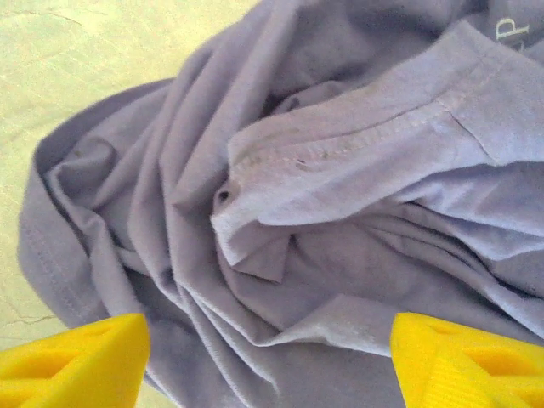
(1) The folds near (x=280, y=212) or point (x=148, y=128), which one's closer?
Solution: folds near (x=280, y=212)
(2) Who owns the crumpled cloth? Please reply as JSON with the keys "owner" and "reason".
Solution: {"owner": null, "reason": "The photo can't show who owns the cloth."}
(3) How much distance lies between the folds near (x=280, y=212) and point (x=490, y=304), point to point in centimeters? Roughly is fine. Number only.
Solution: 10
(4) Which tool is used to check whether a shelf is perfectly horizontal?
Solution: A spirit level
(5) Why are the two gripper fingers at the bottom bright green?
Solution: The gripper fingers at the bottom are actually yellow, not green.
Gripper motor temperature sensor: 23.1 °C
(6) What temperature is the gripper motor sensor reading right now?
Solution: The gripper motor temperature sensor reads 23.1 °C.
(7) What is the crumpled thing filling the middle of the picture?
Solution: A piece of purple fabric, likely a garment
